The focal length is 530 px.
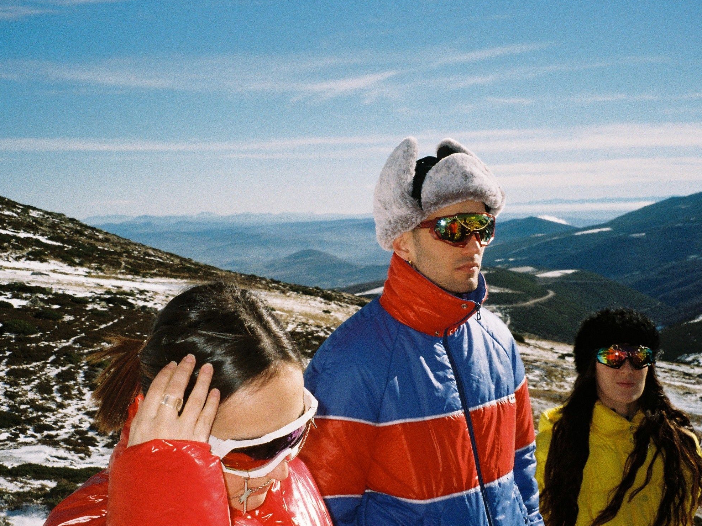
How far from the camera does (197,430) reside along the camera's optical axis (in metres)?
1.38

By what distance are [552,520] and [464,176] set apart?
2.52 meters

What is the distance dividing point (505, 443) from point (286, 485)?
1525 mm

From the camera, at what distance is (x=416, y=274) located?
296cm

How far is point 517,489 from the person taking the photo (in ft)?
10.5

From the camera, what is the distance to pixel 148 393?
1393 mm

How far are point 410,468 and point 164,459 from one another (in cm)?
169

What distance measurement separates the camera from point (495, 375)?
311 cm

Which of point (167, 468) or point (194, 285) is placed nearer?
point (167, 468)

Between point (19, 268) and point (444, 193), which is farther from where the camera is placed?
point (19, 268)

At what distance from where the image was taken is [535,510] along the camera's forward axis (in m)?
3.26

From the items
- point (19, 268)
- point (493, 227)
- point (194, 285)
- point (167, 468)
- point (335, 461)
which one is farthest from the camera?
point (19, 268)

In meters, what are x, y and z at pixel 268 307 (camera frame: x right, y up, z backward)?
(-0.31, -0.17, -1.99)

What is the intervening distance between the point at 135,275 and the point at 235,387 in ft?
152

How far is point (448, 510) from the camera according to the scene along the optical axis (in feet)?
8.86

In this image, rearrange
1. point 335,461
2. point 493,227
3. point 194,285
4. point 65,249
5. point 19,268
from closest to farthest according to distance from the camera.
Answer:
point 194,285, point 335,461, point 493,227, point 19,268, point 65,249

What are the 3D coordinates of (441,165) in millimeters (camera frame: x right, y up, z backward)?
(505, 539, -2984)

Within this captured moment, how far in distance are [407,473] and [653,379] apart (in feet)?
7.78

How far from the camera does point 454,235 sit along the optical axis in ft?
9.89

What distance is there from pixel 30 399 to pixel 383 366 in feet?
54.3

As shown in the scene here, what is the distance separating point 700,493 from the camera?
3.70 m

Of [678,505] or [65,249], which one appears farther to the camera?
[65,249]

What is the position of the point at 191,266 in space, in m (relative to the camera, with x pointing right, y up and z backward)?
(-17.09, -0.40, -56.94)
